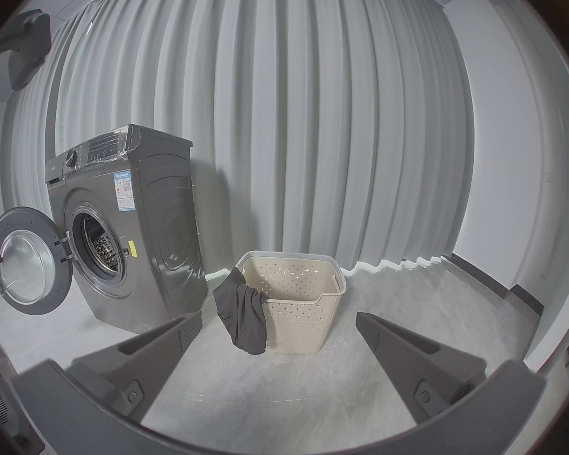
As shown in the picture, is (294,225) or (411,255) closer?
(294,225)

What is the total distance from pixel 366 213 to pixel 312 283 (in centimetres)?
64.6

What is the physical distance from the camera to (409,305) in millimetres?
827

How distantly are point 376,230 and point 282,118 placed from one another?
96.3 centimetres

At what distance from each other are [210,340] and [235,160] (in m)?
0.923

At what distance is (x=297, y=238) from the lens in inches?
41.75

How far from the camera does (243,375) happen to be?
1.609 feet

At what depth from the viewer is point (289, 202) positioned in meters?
1.013

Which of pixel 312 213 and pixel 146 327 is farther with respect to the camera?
pixel 312 213

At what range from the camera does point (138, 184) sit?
1.199ft

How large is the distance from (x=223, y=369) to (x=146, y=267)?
0.481 metres

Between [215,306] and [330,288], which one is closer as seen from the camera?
[330,288]

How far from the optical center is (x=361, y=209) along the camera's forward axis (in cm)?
104.3

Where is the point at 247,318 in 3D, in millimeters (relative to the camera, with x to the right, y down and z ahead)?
(-111, 281, 469)

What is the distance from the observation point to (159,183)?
0.464 meters

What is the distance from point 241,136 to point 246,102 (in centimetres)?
21.2

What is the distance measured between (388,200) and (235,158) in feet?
3.331

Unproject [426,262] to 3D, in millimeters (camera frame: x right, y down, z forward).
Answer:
(1307, 318, 1252)

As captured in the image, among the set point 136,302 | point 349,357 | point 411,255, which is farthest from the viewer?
point 411,255

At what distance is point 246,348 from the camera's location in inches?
18.88

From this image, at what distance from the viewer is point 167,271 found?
20.08 inches

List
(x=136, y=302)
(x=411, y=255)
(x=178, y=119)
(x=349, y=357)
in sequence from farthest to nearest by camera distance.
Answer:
(x=411, y=255), (x=178, y=119), (x=349, y=357), (x=136, y=302)

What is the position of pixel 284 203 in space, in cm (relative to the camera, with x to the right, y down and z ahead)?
(-0.1, -15.0, 102.6)
